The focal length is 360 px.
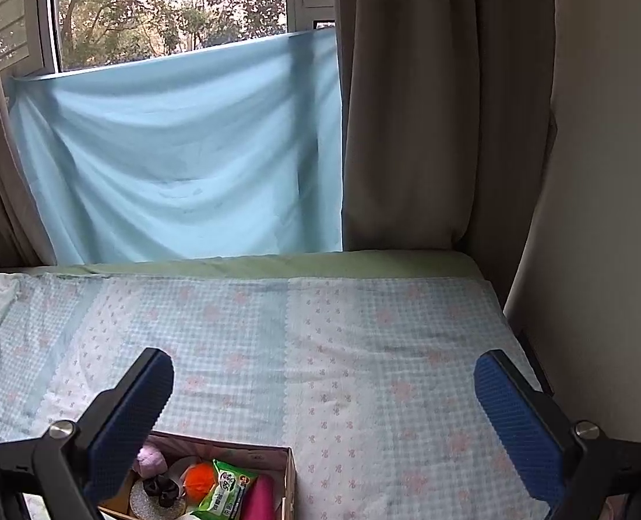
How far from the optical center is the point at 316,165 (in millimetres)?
1134

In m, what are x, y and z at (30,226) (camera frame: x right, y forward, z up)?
(-1.083, 1.004, 0.116)

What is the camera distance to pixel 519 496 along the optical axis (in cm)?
44.9

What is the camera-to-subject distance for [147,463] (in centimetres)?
48.1

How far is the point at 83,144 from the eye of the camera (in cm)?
102.6

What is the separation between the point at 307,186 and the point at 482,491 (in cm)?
100.6

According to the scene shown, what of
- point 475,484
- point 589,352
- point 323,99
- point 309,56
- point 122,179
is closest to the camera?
point 475,484

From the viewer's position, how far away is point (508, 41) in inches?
26.26

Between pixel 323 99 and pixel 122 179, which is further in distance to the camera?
pixel 122 179

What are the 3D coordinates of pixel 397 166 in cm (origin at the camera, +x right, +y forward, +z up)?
(20.0, 89.8, 24.4)

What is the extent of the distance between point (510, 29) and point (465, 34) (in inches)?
5.11

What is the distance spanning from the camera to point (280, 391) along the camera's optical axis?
27.18 inches

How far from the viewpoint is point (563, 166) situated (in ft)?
2.399

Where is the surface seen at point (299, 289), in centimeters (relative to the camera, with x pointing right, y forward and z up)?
(-5.3, 92.4, -7.5)

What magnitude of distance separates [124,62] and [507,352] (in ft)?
4.522

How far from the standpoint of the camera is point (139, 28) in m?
0.859

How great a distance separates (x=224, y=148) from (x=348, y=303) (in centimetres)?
62.9

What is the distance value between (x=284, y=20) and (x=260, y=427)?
107.2 centimetres

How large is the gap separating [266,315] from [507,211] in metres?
0.724

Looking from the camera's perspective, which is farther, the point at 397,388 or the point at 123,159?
the point at 123,159

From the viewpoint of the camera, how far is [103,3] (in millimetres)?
787

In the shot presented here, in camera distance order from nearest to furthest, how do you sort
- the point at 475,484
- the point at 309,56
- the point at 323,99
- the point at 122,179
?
1. the point at 475,484
2. the point at 309,56
3. the point at 323,99
4. the point at 122,179

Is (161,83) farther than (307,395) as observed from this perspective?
Yes
